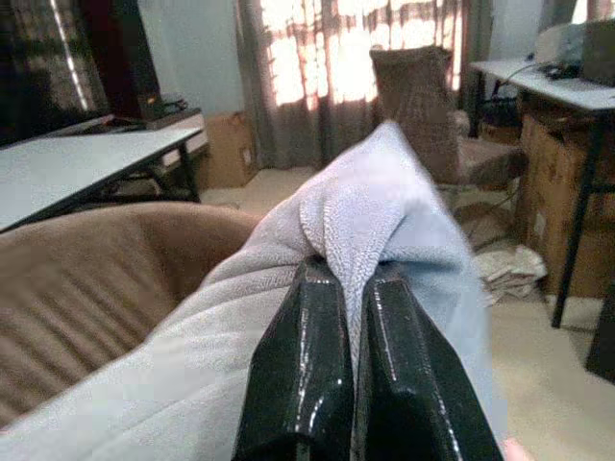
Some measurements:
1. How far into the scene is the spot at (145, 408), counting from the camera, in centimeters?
10.3 cm
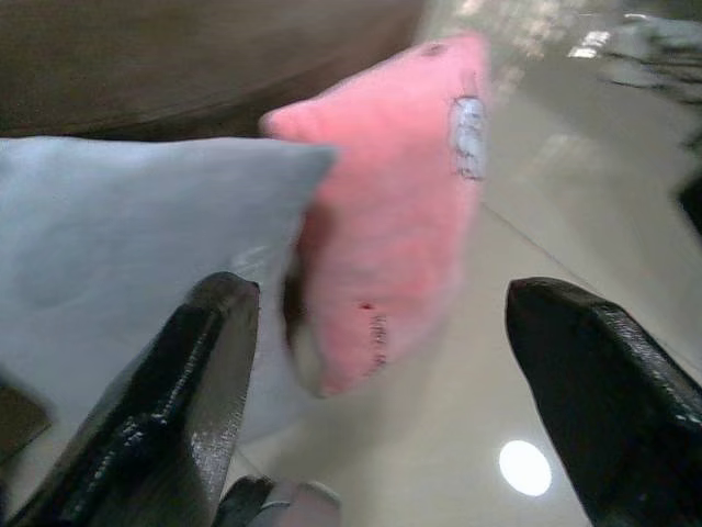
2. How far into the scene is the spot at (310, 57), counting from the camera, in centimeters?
37.1 cm
